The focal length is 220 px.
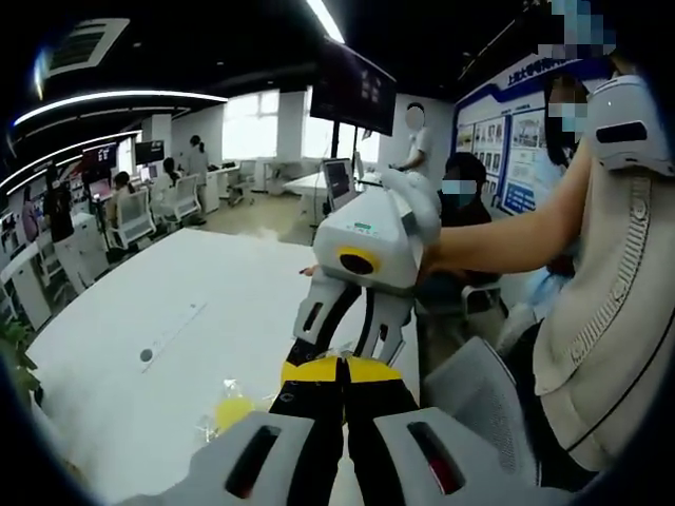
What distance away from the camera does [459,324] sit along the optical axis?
144.5 centimetres

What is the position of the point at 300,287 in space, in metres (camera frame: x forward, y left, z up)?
(0.657, 0.124, -0.102)

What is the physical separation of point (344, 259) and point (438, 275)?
40.96 inches

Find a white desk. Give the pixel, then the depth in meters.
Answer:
[158,327], 0.417 meters

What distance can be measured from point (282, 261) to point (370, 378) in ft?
2.424

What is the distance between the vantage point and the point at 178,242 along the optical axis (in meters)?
0.865

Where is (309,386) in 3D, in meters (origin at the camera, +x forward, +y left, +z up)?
(0.080, 0.013, -0.055)

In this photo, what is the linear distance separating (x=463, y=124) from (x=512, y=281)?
2.945 m

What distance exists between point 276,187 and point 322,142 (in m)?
1.420

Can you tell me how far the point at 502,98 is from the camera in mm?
1583

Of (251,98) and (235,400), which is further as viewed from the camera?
(251,98)

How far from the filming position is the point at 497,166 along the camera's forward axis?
78.23 inches

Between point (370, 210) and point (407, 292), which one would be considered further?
point (407, 292)

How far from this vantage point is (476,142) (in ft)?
8.456

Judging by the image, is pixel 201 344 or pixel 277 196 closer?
pixel 201 344

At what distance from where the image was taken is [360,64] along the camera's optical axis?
0.692 metres

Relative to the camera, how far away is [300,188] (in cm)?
223.2

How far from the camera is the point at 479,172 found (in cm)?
82.3
